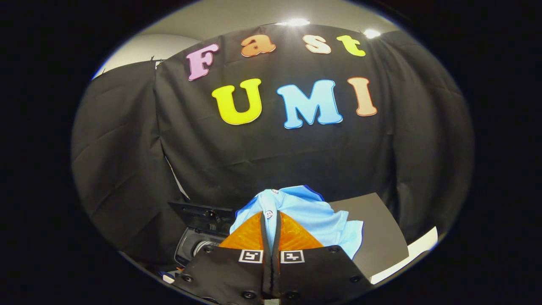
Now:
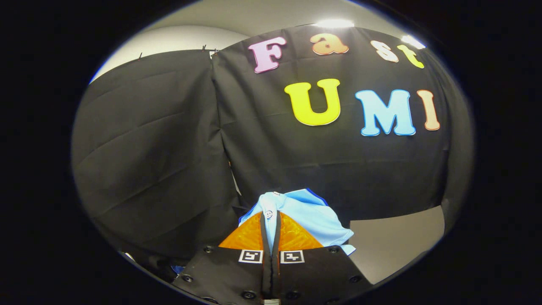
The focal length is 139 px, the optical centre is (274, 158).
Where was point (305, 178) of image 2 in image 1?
[238, 175]
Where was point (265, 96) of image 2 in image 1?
[195, 102]
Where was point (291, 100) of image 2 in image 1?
[217, 103]
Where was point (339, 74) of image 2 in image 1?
[263, 73]
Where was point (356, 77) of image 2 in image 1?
[279, 74]
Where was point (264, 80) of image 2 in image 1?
[195, 87]
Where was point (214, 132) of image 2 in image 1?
[155, 139]
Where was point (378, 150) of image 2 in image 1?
[304, 141]
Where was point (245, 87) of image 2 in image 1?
[179, 95]
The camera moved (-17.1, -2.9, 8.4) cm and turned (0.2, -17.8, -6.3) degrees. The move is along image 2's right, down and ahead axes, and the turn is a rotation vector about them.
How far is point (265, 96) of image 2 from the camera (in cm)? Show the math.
In image 1: (195, 102)
Lens distortion: too large to triangulate
Depth by eye ≈ 79.9 cm
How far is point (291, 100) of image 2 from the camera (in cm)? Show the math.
In image 1: (217, 103)
Lens distortion: too large to triangulate
Depth by eye ≈ 78.4 cm
